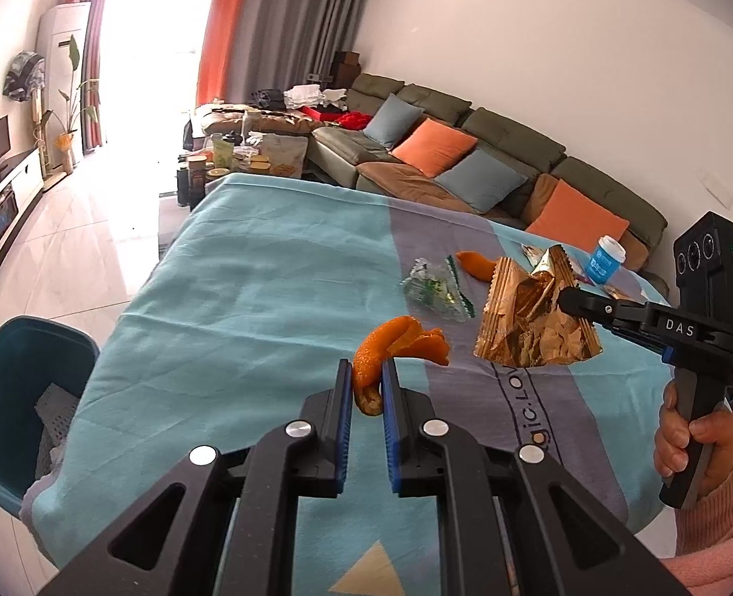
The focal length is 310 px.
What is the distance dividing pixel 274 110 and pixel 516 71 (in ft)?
6.691

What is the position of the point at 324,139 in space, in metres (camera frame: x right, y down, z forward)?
(-0.289, -1.102, 1.960)

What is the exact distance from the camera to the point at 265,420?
0.497ft

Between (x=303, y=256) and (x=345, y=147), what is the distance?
1802 millimetres

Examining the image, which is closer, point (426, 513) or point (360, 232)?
point (426, 513)

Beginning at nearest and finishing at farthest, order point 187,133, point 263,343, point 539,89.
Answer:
point 263,343
point 187,133
point 539,89

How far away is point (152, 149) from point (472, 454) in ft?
10.957

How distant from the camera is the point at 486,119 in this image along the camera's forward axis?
66.07 inches

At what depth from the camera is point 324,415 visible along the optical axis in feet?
0.279

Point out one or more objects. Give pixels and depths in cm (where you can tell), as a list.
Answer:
- blue-labelled cup (605, 261): 40.4 cm
- blue-and-grey tablecloth (239, 317): 19.8 cm
- sofa (509, 161): 151.4 cm
- curled orange peel (402, 350): 12.8 cm
- clear green-printed wrapper (435, 292)
- teal bin (10, 398)

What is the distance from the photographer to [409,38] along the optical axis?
218.4 cm

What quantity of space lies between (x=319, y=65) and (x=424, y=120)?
2.007 metres

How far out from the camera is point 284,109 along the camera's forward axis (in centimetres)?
239.8

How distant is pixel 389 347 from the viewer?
127mm

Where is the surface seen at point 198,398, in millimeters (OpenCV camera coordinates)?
(-92, 56, 148)

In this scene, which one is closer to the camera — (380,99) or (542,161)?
(542,161)

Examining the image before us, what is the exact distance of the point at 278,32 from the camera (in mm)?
2365

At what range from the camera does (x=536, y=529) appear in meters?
0.041
